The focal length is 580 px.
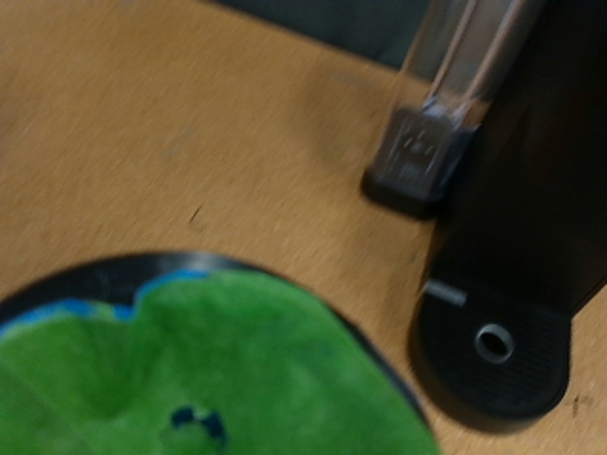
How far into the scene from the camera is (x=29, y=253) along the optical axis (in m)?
0.44

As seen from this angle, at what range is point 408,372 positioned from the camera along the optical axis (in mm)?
440

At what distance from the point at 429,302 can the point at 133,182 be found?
0.27 meters

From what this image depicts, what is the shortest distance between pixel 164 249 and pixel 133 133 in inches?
5.28

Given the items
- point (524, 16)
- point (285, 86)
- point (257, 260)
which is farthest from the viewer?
point (285, 86)

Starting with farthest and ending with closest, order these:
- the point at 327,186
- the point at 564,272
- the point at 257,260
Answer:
the point at 327,186, the point at 257,260, the point at 564,272

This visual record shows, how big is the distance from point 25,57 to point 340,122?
31.6cm

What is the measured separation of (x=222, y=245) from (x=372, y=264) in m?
0.13

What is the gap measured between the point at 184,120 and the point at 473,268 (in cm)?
30.2

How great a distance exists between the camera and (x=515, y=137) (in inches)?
14.24

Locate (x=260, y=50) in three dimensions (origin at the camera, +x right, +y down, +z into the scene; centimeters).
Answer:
(-5.8, -19.8, 65.2)

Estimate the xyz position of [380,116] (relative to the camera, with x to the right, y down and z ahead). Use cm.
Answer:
(7.2, -11.8, 62.1)

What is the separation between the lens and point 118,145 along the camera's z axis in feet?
1.72

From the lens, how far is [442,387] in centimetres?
41.0

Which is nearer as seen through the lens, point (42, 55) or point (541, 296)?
point (541, 296)

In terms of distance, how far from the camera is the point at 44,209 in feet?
1.53

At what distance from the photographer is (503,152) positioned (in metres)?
0.37

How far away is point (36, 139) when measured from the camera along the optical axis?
20.09 inches

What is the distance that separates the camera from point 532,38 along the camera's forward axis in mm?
390

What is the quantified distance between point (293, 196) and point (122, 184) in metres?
0.15

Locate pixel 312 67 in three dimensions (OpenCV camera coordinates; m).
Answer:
(-0.001, -0.179, 0.652)

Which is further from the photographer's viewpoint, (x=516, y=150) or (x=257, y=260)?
(x=257, y=260)

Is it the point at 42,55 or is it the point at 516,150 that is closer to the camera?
the point at 516,150
